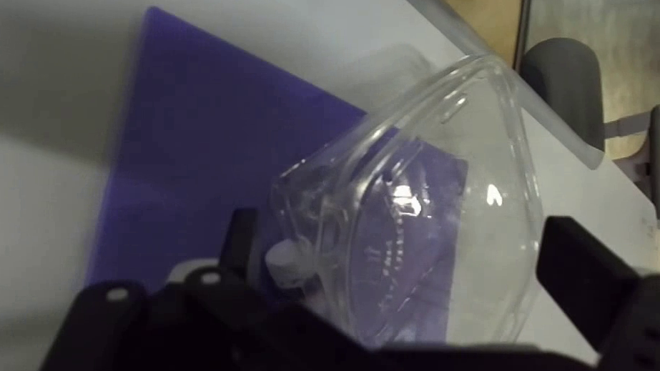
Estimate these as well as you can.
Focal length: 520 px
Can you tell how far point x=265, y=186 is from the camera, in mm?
240 mm
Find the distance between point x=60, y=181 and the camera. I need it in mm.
173 mm
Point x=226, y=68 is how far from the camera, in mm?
221 mm
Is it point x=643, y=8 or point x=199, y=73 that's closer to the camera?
Point x=199, y=73
